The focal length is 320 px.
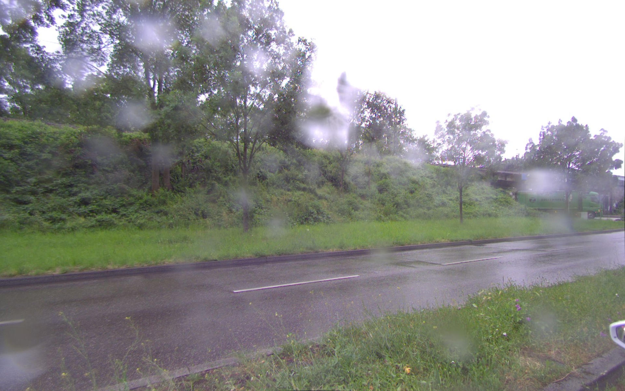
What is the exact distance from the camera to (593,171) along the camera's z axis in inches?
1015

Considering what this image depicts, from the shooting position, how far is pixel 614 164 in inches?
1000

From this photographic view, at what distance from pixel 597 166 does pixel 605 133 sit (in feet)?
8.46

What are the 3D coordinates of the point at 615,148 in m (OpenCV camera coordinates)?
(24.64, -3.93, 26.32)

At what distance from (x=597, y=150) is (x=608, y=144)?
117 centimetres

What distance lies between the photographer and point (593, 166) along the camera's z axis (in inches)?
1153

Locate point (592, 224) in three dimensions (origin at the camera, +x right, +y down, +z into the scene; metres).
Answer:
(19.65, 1.82, 22.70)

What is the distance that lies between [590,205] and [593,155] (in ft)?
63.0

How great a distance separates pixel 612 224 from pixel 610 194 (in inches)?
2336

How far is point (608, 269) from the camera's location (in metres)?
6.40

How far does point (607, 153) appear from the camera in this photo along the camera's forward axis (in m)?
26.5

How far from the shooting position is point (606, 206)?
67479 millimetres

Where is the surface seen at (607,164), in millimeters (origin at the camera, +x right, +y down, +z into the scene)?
(23413, -2560, 25643)

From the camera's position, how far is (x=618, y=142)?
26102 millimetres

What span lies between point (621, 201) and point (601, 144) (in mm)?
58191

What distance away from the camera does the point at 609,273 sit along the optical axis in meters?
5.95

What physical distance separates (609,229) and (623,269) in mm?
23666

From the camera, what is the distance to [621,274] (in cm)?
552
